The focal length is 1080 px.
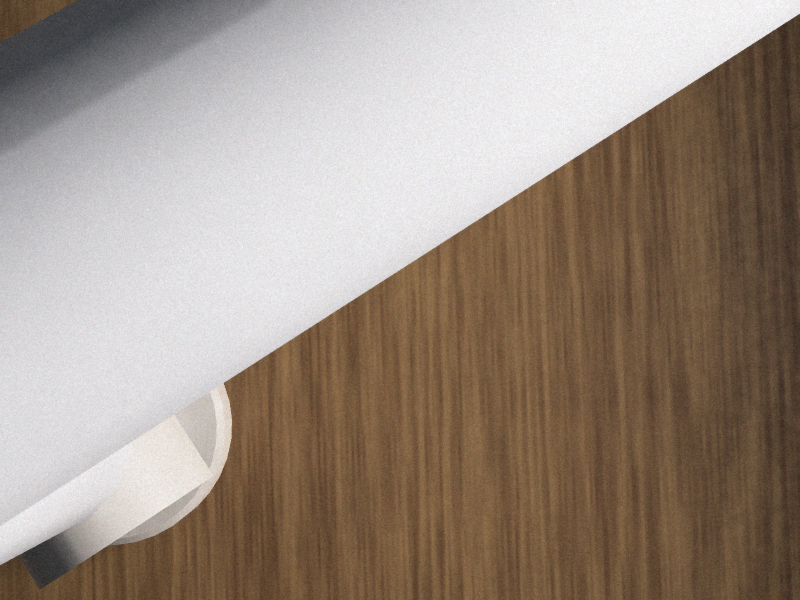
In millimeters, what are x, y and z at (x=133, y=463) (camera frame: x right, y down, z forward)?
(-127, 78, 517)

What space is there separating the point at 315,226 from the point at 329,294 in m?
0.020

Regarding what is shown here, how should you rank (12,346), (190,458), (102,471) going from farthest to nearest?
(190,458)
(102,471)
(12,346)

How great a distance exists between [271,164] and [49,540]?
0.380m

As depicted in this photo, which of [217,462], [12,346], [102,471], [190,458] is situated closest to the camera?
[12,346]

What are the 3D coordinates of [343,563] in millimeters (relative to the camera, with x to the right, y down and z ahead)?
(-34, 160, 659)

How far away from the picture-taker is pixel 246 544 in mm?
660

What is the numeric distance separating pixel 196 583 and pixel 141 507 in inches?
6.42

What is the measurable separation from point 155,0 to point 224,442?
1.528 ft

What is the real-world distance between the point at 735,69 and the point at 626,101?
0.491m

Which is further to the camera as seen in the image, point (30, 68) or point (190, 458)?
point (190, 458)

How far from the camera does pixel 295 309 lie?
205 millimetres

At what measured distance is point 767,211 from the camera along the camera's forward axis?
0.669 metres

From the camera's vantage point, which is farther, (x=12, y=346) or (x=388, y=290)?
(x=388, y=290)

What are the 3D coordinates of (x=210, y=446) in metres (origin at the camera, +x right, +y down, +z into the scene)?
(-0.110, 0.085, 0.627)

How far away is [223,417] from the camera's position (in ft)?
2.073

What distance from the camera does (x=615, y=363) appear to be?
0.665 m

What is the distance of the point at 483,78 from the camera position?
0.647 feet

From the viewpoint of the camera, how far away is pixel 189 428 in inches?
24.72

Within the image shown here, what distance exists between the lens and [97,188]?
17.9 cm

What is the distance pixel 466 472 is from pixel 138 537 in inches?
7.78

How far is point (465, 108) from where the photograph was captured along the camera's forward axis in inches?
7.76

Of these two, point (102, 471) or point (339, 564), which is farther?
point (339, 564)
